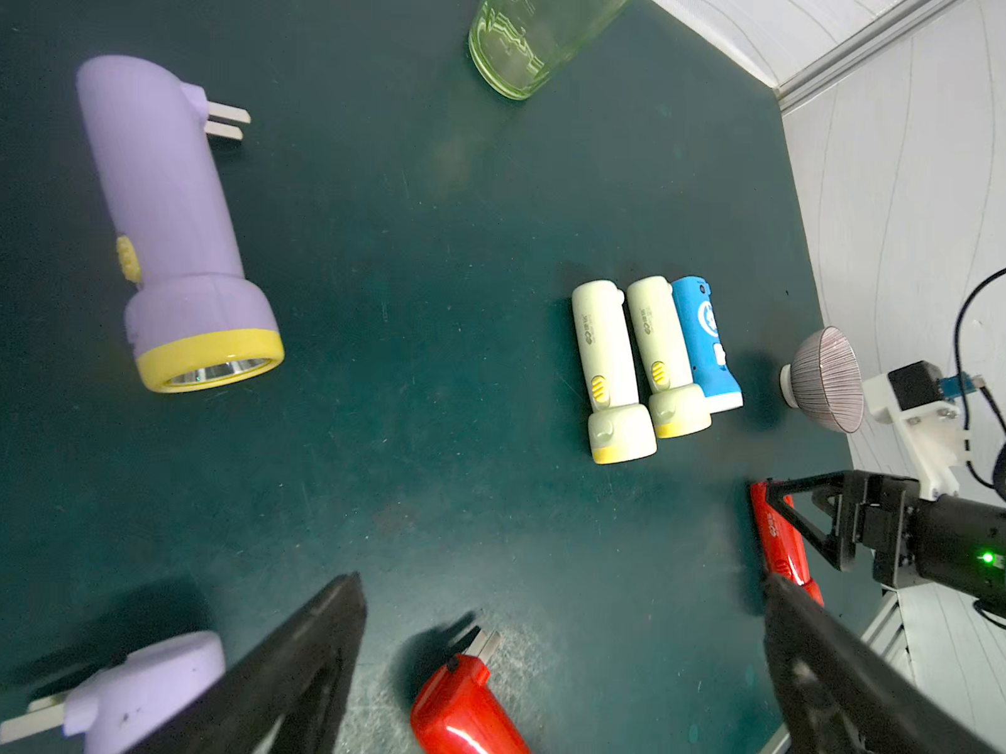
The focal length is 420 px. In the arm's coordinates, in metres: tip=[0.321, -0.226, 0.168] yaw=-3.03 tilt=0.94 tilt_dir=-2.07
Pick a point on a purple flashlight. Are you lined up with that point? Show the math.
Purple flashlight: pixel (171, 222)
Going straight down, the gripper lands at: (376, 535)
Offset right in the image ≈ -0.096 m
Offset up in the image ≈ 0.114 m
Image right, in the arm's axes = (cos(yaw), sin(yaw)) = (cos(-3.03), sin(-3.03)) = (-0.994, -0.111)
Image up, in the arm's axes = (-sin(yaw), cos(yaw)) = (0.111, -0.994)
Move = offset right × image right + offset up × image up = -0.096 × (-0.994, -0.111) + 0.114 × (0.111, -0.994) = (0.108, -0.103) m
Goal = tip + move = (0.321, -0.226) + (0.108, -0.103) = (0.429, -0.329) m
Distance to move = √(0.108² + (-0.103)²) = 0.149 m
Lined up (within 0.02 m)? 0.149 ≥ 0.02, so no
